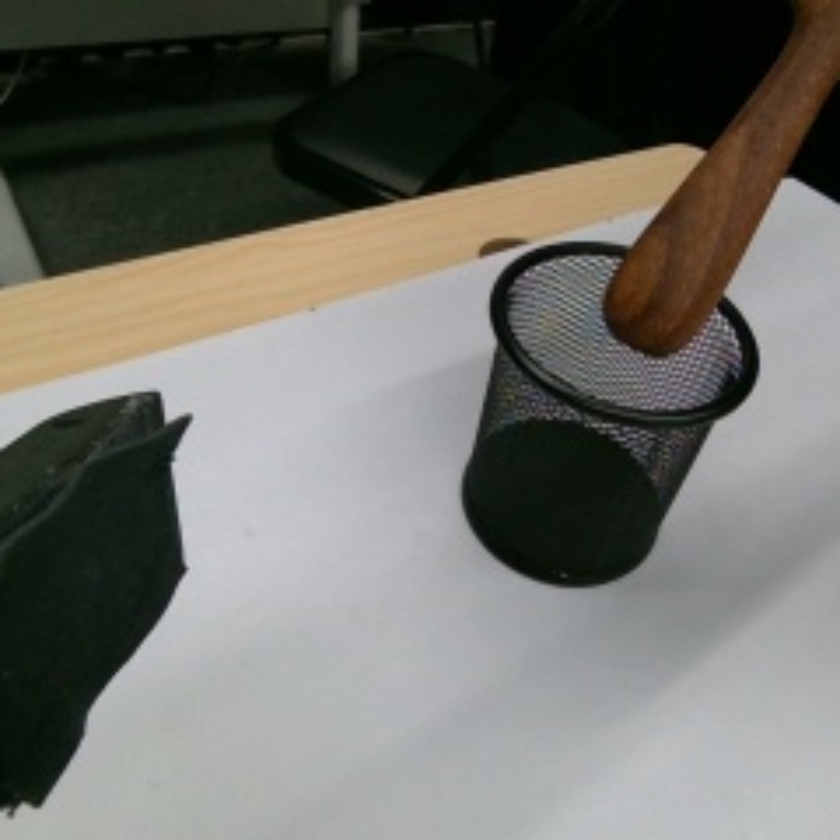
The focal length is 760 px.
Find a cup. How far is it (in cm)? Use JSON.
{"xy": [607, 421], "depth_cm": 22.4}
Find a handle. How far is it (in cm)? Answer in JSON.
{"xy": [712, 218], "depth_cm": 21.0}
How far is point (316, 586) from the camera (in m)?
0.275
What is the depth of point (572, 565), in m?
0.284
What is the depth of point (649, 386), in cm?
29.9
